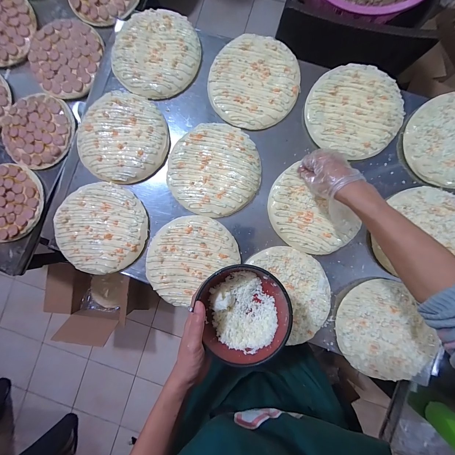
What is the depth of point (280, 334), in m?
0.308
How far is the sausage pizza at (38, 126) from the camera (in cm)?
55.7
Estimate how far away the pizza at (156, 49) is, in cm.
48.4
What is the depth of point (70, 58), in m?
0.548
